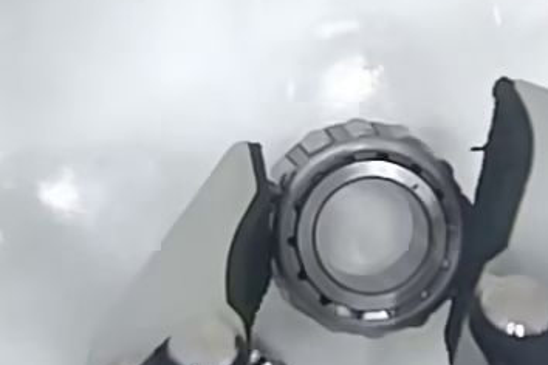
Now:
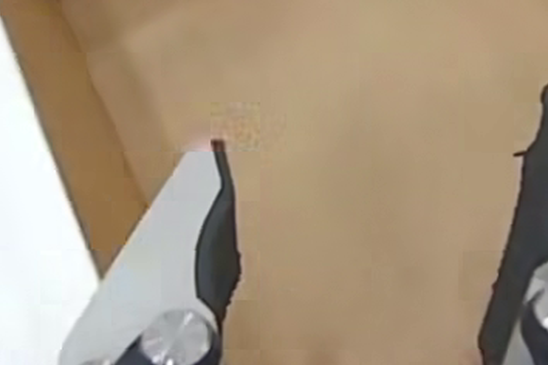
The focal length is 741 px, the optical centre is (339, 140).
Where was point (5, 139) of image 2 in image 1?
out of view
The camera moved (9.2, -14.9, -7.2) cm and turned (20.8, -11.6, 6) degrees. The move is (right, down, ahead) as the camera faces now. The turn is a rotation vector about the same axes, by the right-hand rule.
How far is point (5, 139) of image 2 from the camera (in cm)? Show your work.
Match in image 1: out of view, so can't triangulate
Depth ≈ 29.7 cm
